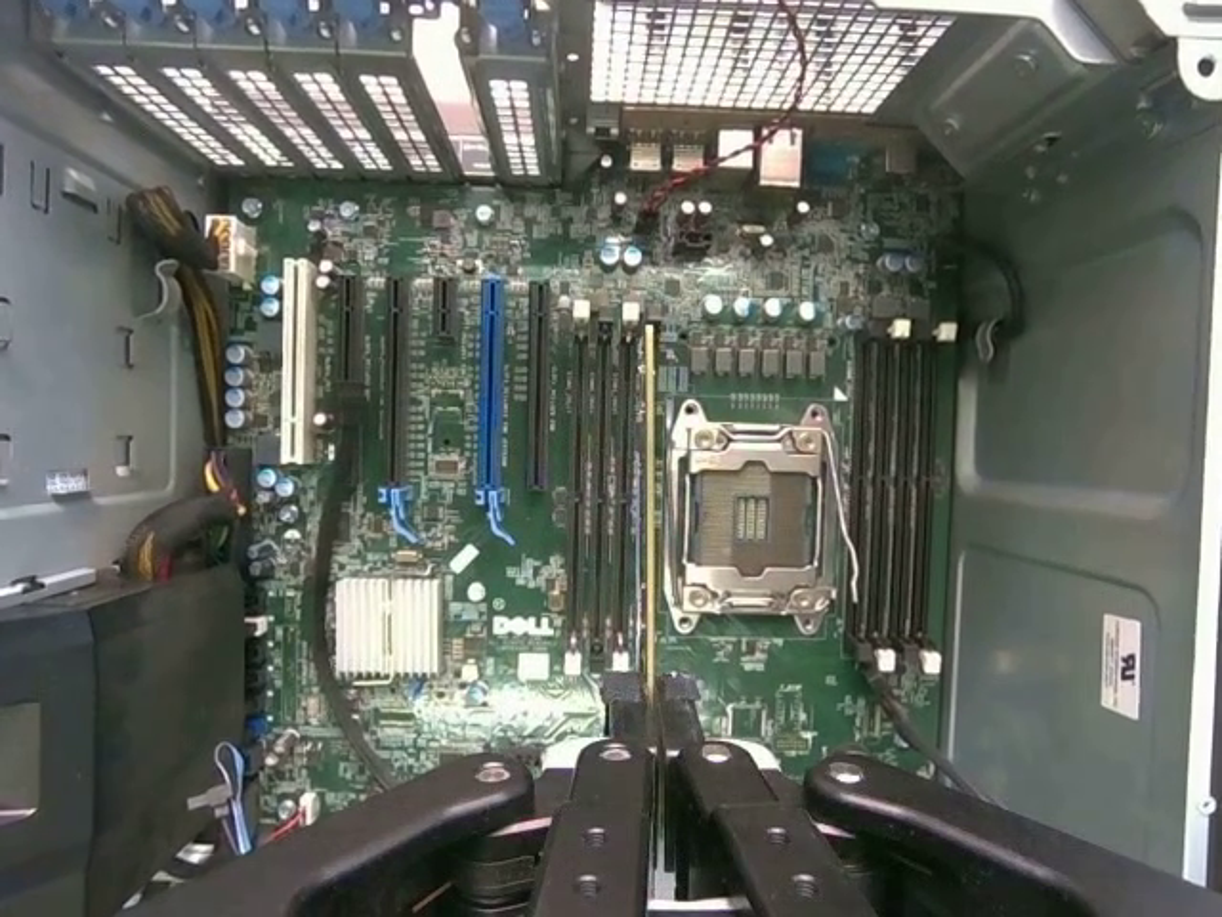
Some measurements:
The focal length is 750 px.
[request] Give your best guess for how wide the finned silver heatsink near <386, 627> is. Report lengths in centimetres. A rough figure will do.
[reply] approx. 5 centimetres
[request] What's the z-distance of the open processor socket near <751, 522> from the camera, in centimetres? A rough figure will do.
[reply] approx. 33 centimetres
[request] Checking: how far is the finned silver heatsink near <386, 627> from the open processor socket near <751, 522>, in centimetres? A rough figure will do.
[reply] approx. 17 centimetres
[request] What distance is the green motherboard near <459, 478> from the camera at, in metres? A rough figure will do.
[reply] approx. 0.33 metres
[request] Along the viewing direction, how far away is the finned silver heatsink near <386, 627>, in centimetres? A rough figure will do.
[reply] approx. 33 centimetres
